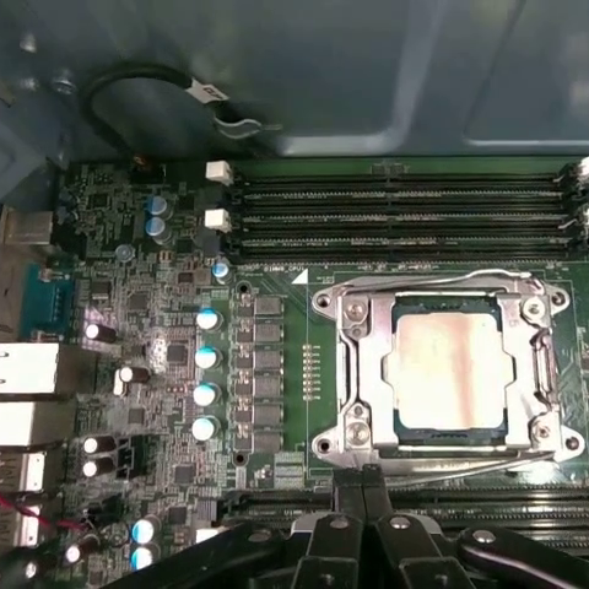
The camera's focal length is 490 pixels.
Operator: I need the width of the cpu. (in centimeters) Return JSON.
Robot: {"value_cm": 5}
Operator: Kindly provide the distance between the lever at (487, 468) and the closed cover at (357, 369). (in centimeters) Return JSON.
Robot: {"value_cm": 6}
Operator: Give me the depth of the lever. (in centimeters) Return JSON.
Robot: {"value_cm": 18}
